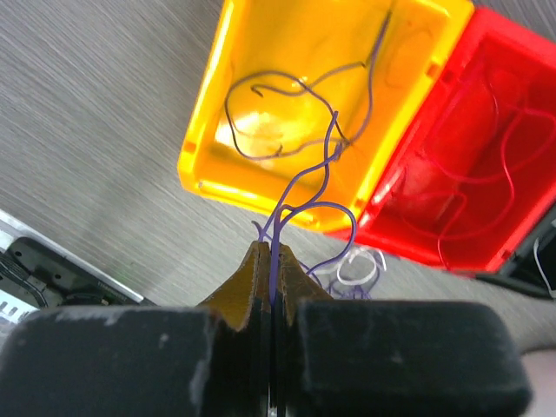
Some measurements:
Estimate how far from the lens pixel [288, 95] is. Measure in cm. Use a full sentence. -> Seen from the camera, pixel [288, 95] lies at a depth of 26.1 cm.
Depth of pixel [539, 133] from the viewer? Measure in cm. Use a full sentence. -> In this image, the depth of pixel [539, 133] is roughly 24.1 cm.
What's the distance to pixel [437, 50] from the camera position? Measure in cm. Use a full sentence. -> Relative to the camera, pixel [437, 50] sits at a depth of 17.9 cm.
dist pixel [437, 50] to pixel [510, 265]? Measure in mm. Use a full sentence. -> Taking depth into account, pixel [437, 50] and pixel [510, 265] are 236 mm apart.
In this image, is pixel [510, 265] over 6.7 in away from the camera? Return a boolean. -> True
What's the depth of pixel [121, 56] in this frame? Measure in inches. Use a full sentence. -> The camera sees pixel [121, 56] at a depth of 9.7 in.
